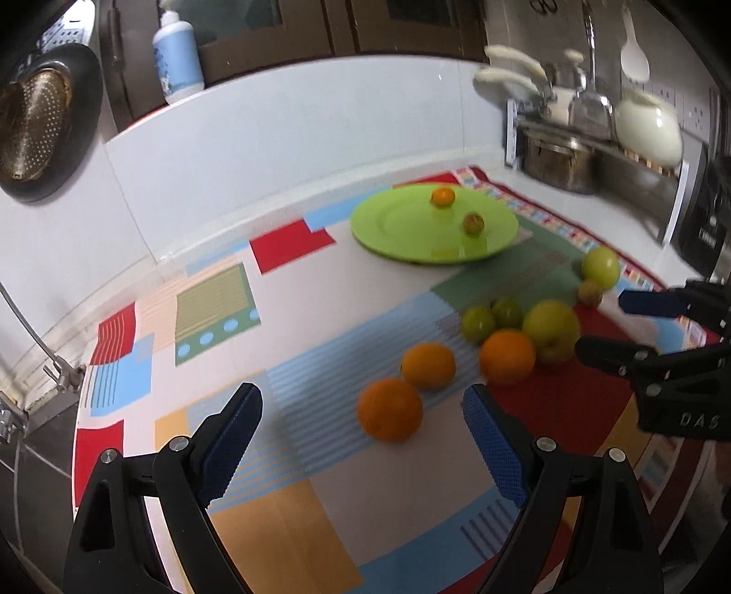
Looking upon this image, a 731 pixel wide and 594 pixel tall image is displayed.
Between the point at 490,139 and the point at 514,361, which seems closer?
the point at 514,361

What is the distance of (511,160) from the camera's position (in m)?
0.501

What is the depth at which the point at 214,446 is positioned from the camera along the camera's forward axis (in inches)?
2.69

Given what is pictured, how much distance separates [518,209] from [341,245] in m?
0.281

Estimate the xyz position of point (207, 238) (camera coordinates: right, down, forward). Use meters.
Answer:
(-0.224, -0.103, 0.353)

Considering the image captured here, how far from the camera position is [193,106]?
0.239 m

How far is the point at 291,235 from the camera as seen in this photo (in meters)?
0.376

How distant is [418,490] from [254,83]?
45.9cm

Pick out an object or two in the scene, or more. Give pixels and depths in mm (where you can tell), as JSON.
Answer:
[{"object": "white kettle", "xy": [649, 126]}, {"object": "small orange fruit", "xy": [442, 197], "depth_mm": 366}, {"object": "small brownish fruit", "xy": [473, 223], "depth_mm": 307}, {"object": "large yellow-green apple", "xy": [551, 327], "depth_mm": 162}, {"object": "green plate", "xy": [402, 224], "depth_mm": 359}, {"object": "steel pot", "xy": [560, 162], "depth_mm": 384}]

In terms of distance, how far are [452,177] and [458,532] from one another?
50.5 centimetres

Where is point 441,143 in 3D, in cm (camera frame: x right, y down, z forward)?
(14.9, -31.3, 44.8)

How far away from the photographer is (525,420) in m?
0.159

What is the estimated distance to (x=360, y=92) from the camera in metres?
0.331

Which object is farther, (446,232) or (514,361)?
(446,232)

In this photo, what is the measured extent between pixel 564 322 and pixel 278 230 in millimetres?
369

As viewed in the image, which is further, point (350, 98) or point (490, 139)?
point (490, 139)

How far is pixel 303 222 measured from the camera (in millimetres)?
389

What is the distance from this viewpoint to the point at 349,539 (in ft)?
0.405
